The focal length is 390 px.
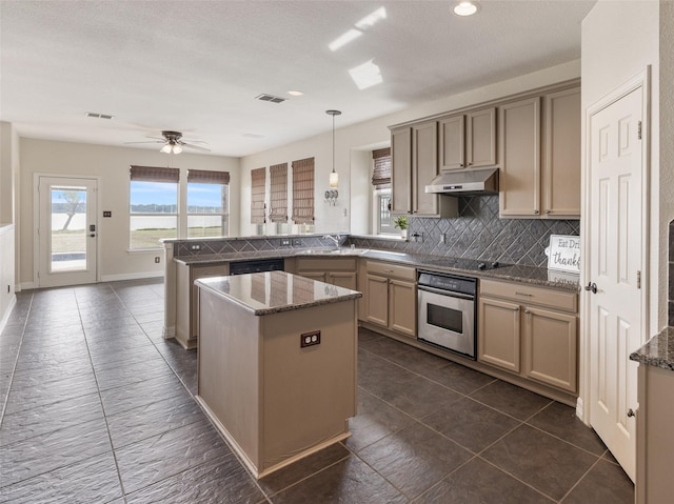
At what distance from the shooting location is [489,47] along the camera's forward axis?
3.13 metres

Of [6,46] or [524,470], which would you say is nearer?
[524,470]

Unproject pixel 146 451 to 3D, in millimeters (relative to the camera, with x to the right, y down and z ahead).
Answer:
(-1095, 1153, 2223)

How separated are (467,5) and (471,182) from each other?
1.49 meters

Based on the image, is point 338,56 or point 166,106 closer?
point 338,56

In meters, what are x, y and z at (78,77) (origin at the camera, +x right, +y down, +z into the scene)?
(-2.56, -1.73, 3.82)

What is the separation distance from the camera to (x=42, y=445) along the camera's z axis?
2.28m

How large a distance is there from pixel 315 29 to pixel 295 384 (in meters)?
2.47

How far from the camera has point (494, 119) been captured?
11.6 ft

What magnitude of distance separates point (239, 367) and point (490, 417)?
173 centimetres

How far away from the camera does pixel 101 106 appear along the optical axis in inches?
191

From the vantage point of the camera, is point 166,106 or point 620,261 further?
point 166,106

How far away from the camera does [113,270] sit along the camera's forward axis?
7766 mm

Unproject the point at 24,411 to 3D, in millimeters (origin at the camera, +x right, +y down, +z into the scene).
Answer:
(-2153, 1104, 2660)

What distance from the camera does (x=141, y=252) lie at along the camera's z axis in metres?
8.06

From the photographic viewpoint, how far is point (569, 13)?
2.60 metres

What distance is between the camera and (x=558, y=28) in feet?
9.23

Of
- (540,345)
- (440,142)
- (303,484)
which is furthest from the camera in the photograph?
(440,142)

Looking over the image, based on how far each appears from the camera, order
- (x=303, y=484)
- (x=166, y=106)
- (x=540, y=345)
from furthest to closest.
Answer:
(x=166, y=106)
(x=540, y=345)
(x=303, y=484)

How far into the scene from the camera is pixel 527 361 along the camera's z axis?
3.01 meters

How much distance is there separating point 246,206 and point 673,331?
27.0 feet

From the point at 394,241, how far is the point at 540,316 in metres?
2.38

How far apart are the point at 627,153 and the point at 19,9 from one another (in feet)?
12.5
